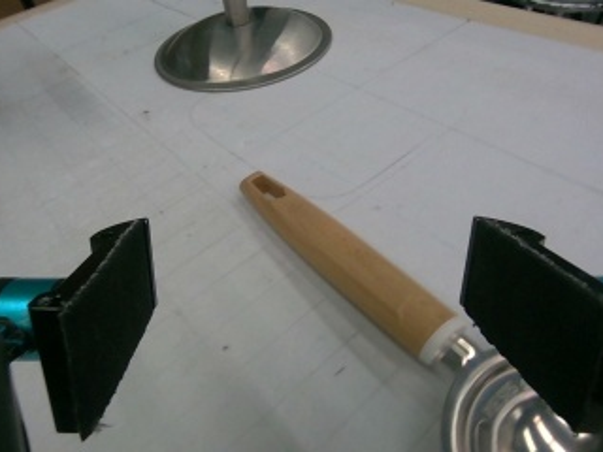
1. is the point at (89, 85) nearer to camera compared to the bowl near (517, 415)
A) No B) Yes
A) No
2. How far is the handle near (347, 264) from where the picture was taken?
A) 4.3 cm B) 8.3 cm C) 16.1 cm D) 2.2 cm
C) 16.1 cm
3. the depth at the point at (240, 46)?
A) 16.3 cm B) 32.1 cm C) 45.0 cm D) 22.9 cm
B) 32.1 cm
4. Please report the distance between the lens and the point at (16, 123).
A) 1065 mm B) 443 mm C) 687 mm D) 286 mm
D) 286 mm
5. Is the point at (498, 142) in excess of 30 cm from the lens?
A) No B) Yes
A) No
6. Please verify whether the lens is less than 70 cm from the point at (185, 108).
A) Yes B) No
A) Yes
